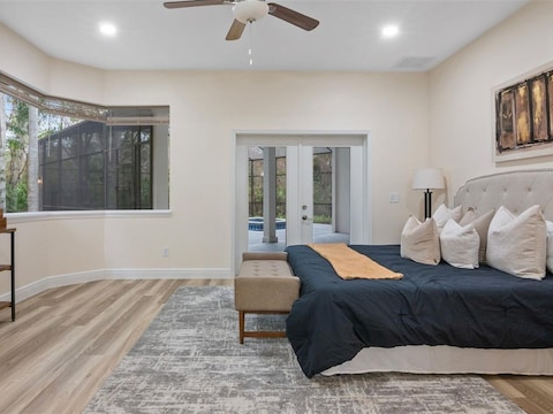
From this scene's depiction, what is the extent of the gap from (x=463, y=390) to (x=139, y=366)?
1956mm

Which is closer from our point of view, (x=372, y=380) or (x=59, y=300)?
(x=372, y=380)

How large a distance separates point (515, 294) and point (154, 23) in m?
3.72

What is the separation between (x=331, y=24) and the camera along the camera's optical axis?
3.61 meters

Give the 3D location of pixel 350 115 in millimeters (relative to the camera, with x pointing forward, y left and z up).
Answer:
(4977, -1000, 1255)

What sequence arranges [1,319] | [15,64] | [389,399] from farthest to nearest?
[15,64] > [1,319] > [389,399]

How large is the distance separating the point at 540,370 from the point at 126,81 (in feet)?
16.7

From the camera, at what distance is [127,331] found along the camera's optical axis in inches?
111

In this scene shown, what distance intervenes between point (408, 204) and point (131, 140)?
3924mm

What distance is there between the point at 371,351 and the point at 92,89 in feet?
14.7

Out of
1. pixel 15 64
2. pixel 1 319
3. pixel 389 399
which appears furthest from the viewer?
pixel 15 64

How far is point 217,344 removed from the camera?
2.63 meters

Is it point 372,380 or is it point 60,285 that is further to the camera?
point 60,285

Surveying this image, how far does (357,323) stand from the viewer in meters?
2.16

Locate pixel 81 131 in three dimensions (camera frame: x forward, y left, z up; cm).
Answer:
(448, 261, 101)

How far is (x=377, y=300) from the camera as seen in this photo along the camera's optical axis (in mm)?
2192

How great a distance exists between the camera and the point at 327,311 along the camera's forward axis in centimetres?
213

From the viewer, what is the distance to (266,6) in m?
2.36

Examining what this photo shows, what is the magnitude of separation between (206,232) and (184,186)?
70cm

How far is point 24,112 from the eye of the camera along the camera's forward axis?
384 cm

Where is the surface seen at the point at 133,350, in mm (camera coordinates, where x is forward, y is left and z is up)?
(2467, 1039, -1038)

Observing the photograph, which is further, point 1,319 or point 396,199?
point 396,199

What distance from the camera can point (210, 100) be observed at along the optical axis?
478 centimetres
